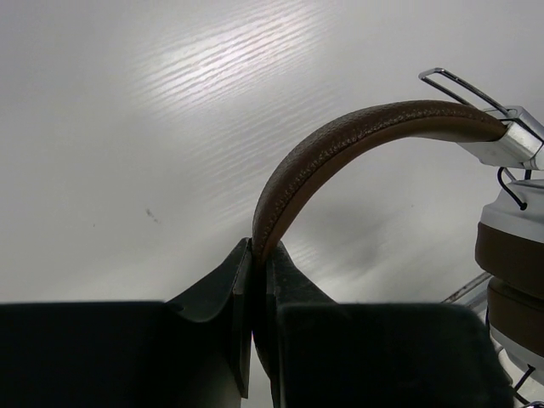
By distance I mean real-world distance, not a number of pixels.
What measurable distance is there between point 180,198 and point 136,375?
215mm

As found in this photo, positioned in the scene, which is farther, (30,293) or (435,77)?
(435,77)

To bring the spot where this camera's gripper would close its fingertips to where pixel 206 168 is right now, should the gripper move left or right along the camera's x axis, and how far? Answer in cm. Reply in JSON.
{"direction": "left", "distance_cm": 4.3}

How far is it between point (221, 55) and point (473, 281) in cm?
29.5

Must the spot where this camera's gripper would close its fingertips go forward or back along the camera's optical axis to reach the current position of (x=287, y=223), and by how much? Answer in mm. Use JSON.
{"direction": "back", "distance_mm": 32}

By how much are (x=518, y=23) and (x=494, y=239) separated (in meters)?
0.257

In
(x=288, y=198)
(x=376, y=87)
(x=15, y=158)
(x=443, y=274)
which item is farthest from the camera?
(x=443, y=274)

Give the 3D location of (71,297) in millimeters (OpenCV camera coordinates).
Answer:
(-139, 61, 226)

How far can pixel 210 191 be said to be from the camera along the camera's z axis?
9.59 inches

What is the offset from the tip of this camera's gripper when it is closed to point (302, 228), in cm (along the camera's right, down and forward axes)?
(2.8, -0.1, 11.3)

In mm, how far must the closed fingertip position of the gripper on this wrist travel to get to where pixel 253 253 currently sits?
29

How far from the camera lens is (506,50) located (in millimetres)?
298

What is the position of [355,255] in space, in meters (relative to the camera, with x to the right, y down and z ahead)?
(0.068, 0.039, 0.276)

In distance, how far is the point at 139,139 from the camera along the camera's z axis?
0.229m

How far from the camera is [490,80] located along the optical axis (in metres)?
0.297

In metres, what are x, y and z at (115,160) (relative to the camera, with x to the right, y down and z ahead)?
(-0.109, -0.033, 0.226)

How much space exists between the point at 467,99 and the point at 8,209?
36.3 cm

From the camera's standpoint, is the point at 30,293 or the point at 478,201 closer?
the point at 30,293

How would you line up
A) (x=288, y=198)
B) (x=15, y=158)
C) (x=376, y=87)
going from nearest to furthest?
(x=288, y=198), (x=15, y=158), (x=376, y=87)

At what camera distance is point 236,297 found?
8.2 cm

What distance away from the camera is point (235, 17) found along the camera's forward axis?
239 millimetres

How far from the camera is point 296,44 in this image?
251 mm

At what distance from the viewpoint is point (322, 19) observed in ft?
0.835

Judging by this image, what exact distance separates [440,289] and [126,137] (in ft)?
0.951

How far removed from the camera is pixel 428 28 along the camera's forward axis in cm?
27.7

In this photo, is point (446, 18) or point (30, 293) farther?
point (446, 18)

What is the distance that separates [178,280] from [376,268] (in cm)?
16.2
